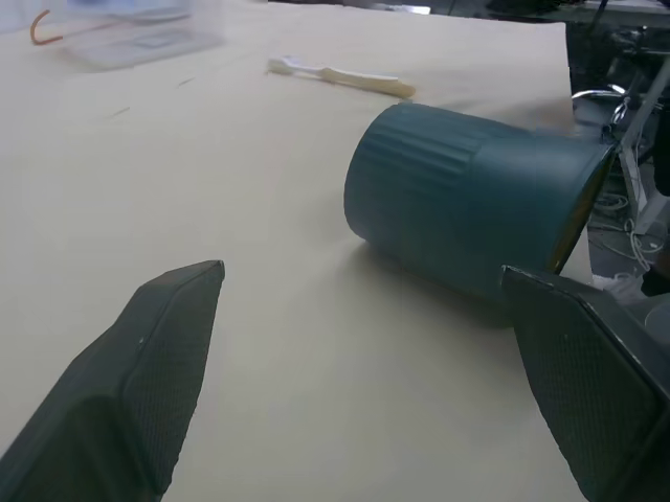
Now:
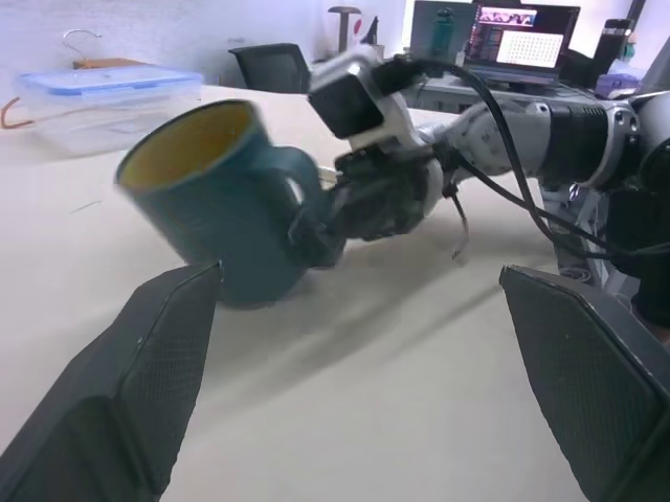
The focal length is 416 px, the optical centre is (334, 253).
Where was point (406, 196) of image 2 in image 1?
moved
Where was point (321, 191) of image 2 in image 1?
moved
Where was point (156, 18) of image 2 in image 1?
out of view
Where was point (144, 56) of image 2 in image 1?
out of view
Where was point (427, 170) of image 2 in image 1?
moved
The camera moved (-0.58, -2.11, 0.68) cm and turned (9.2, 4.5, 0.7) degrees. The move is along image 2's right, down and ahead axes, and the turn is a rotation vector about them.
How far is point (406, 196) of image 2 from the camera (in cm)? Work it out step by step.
Match in image 1: it moved, so can't triangulate
Depth ≈ 26.5 cm
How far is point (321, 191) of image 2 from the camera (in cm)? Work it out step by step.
Match in image 1: it moved, so can't triangulate
Depth ≈ 24.7 cm
